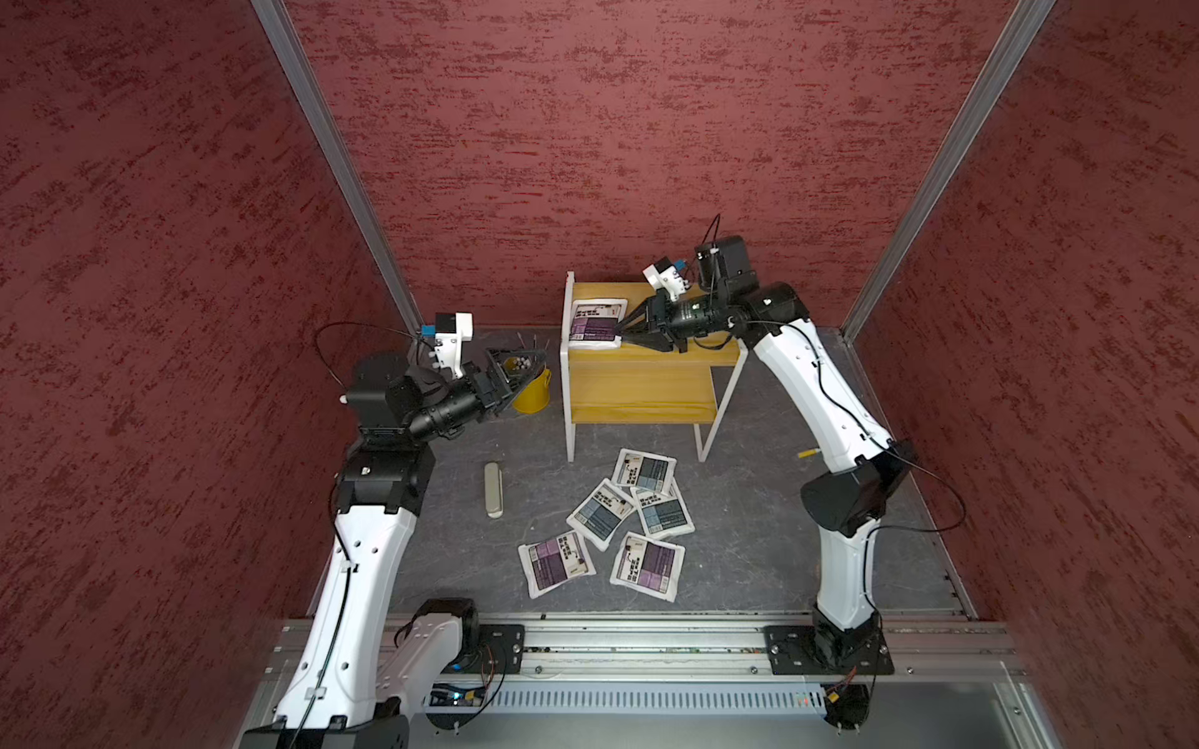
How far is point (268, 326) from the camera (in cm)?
73.0
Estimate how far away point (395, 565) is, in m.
0.460
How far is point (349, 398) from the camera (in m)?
0.454
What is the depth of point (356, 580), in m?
0.418
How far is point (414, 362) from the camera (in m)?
1.203
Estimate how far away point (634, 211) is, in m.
0.993
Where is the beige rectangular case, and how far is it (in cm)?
(494, 481), 91.2 cm
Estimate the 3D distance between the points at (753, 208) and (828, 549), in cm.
71.3
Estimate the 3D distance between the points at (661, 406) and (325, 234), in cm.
73.8
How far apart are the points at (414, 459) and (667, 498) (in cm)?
56.3
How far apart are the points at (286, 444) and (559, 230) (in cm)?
67.6
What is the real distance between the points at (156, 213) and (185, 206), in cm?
4.3
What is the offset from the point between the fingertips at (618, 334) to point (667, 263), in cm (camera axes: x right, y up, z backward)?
7.9, 11.4, 0.8
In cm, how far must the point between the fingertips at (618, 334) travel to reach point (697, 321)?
14.0
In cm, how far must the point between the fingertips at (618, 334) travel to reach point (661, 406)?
21.1
